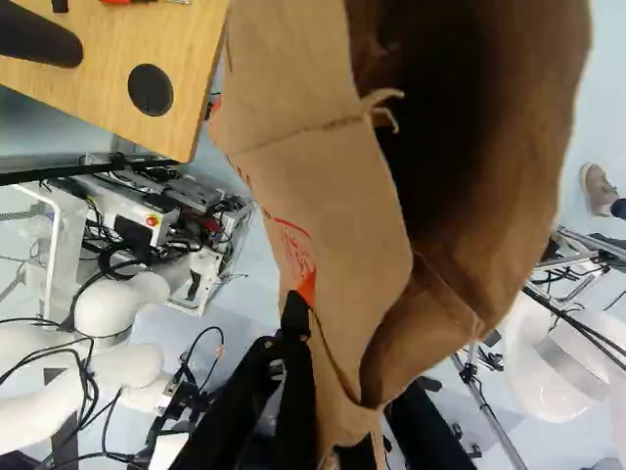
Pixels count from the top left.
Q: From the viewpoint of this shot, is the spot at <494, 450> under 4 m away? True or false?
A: True
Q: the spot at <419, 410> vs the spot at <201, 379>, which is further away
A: The farther one is the spot at <201, 379>.
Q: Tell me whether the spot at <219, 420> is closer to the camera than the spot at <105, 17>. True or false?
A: True
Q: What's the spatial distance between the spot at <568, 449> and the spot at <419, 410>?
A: Best guess: 3.379 m.
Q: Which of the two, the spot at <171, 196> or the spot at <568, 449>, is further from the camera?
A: Probably the spot at <568, 449>.
